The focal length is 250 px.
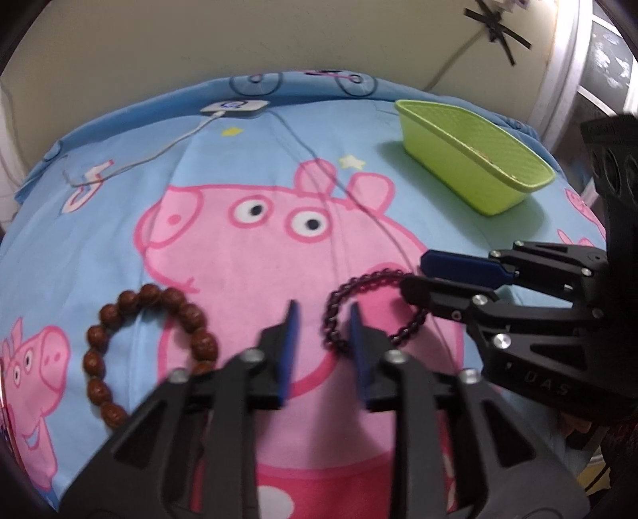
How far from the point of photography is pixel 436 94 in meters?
0.374

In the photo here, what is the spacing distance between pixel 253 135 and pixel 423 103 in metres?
0.207

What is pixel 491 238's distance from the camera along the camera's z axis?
17.4cm

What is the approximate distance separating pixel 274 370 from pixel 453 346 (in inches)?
3.97

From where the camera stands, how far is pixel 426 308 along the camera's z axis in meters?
0.119

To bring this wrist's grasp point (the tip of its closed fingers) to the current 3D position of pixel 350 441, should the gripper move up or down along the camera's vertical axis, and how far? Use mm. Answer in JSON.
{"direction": "down", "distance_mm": 51}

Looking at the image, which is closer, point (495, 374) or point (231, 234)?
point (495, 374)

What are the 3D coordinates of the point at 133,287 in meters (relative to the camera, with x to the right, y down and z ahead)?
(-0.122, 0.022, 0.124)

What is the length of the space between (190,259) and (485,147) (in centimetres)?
37.4

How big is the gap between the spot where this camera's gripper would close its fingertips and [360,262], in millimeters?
42

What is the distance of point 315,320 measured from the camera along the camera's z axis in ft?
0.410

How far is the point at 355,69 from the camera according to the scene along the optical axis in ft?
1.071

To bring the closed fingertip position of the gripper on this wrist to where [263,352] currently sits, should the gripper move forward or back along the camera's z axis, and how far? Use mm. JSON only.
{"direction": "back", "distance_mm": 51}

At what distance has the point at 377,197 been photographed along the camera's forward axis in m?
0.190

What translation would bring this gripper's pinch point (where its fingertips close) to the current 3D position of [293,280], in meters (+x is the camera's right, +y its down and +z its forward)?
(-0.016, -0.019, 0.009)

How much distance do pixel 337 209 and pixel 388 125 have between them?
0.196m

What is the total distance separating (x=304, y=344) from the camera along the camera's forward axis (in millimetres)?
117

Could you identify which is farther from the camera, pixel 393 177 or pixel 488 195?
pixel 393 177

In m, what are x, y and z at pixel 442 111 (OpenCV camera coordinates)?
(0.160, -0.189, 0.260)

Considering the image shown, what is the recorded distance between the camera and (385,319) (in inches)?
5.02

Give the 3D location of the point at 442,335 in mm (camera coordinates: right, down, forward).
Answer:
(68, 47, 122)

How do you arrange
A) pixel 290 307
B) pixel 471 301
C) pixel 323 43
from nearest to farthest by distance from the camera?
pixel 471 301 → pixel 290 307 → pixel 323 43

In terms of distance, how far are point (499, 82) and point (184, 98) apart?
24.94 inches

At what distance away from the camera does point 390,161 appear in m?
0.230

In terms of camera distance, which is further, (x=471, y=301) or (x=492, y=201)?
(x=492, y=201)

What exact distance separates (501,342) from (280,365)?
7.8 centimetres

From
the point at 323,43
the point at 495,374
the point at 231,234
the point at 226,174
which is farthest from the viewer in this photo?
the point at 323,43
